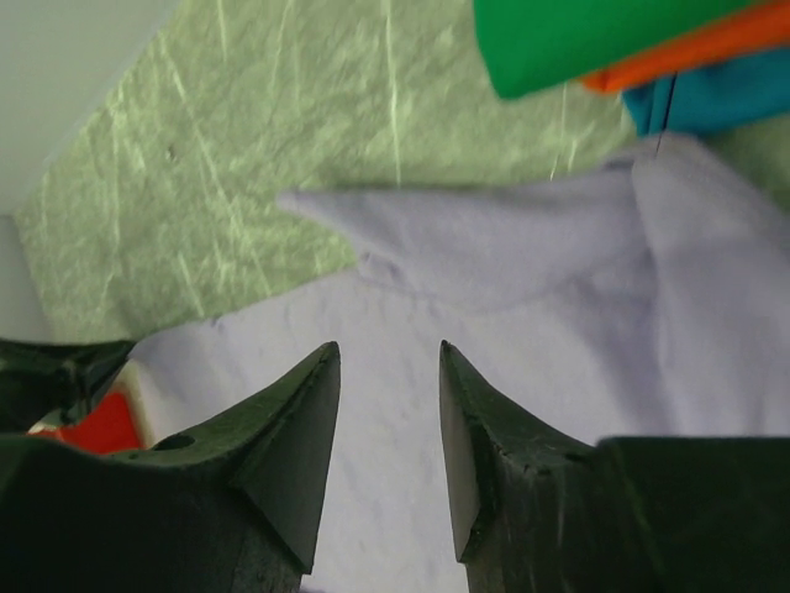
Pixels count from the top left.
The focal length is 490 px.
the lavender cloth located at (615,295) lateral position vs fingertips - right by 10 centimeters
forward distance from the gripper tips along the tool axis to the lavender cloth located at (615,295) - 5 centimeters
